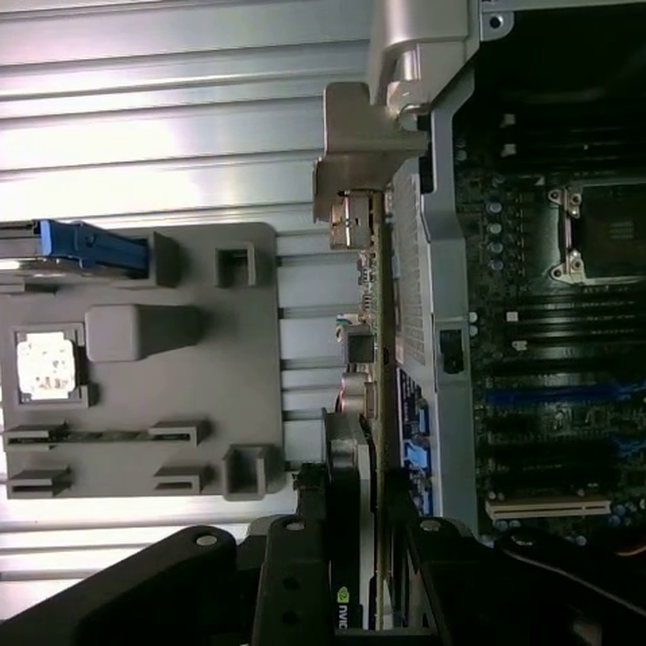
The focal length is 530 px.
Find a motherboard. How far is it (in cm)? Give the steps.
Pixel: (608, 216)
Opposite edges: (604, 105), (620, 526)
Size in the image = sqrt((620 - 604)^2 + (526 - 105)^2) = 421 px
Actual size ≈ 30.4 cm
Distance = focal length * actual size / size in the image = 530 * 30.4 / 421 = 38.3 cm
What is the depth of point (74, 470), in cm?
41.0
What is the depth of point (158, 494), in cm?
39.2
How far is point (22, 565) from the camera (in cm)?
42.3
